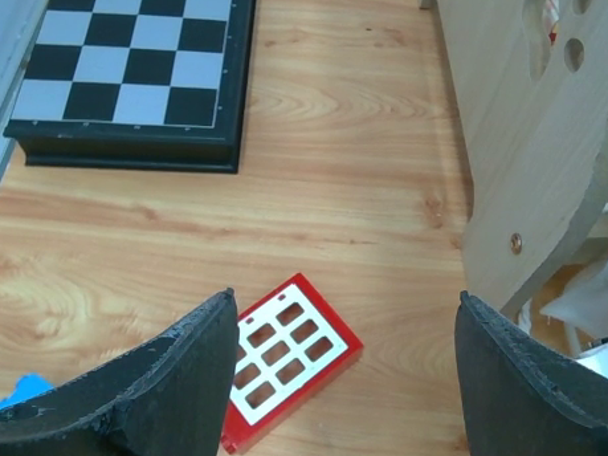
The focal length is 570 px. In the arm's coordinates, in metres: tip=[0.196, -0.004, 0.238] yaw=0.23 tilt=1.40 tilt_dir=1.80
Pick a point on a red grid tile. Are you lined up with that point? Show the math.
Red grid tile: at (290, 358)
Going straight down, the gripper lands at: (324, 447)
Offset right in the image ≈ -0.023 m
Offset up in the image ≈ 0.045 m
Image right, in the arm's axes = (cos(yaw), sin(yaw)) = (cos(0.23), sin(0.23)) = (0.974, 0.228)
Image up, in the arm's axes = (-sin(yaw), cos(yaw)) = (-0.228, 0.974)
Move = offset right × image right + offset up × image up = -0.023 × (0.974, 0.228) + 0.045 × (-0.228, 0.974) = (-0.033, 0.039) m
New position = tip + move = (0.196, -0.004) + (-0.033, 0.039) = (0.163, 0.035) m
Length of the move = √((-0.033)² + 0.039²) = 0.051 m
Lined up (within 0.02 m)? 0.051 ≥ 0.02, so no
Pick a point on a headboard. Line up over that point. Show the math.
Headboard: at (502, 166)
Going straight down, the gripper lands at: (324, 447)
Offset right in the image ≈ 0.096 m
Offset up in the image ≈ 0.142 m
Image right, in the arm's axes = (cos(yaw), sin(yaw)) = (cos(0.23), sin(0.23)) = (0.974, 0.228)
Image up, in the arm's axes = (-sin(yaw), cos(yaw)) = (-0.228, 0.974)
Move = offset right × image right + offset up × image up = 0.096 × (0.974, 0.228) + 0.142 × (-0.228, 0.974) = (0.061, 0.160) m
New position = tip + move = (0.196, -0.004) + (0.061, 0.160) = (0.257, 0.156) m
Length of the move = √(0.061² + 0.160²) = 0.171 m
Lined up already (within 0.02 m)? 0.171 ≥ 0.02, so no
